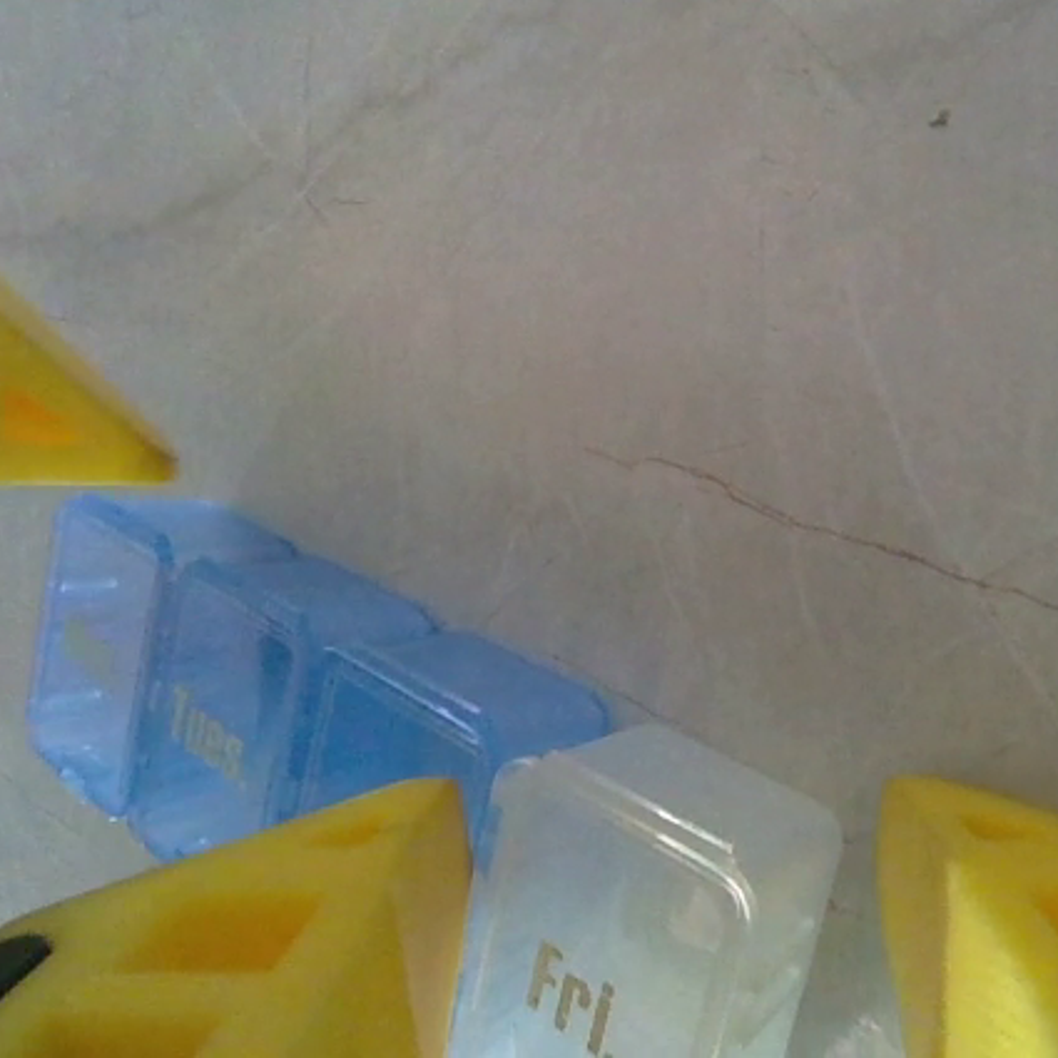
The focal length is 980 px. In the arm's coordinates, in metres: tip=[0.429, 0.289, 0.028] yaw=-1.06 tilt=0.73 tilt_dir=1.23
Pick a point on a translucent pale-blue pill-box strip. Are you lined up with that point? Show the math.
Translucent pale-blue pill-box strip: at (227, 685)
Where the gripper would land, going straight down: (666, 832)
Error right in the picture: about -0.054 m
Error up in the picture: about 0.012 m
Picture right, in the arm's axes = (cos(yaw), sin(yaw)) = (cos(-1.06), sin(-1.06)) = (0.489, -0.872)
Picture up, in the arm's axes = (-sin(yaw), cos(yaw)) = (0.872, 0.489)
Move = error right * picture right + error up * picture up = -0.054 * (0.489, -0.872) + 0.012 * (0.872, 0.489) = (-0.016, 0.053) m
Target = tip + move = (0.429, 0.289) + (-0.016, 0.053) = (0.413, 0.342) m
Length of the move = sqrt((-0.016)^2 + 0.053^2) = 0.055 m
Lined up (within 0.02 m)? 0.055 >= 0.02, so no
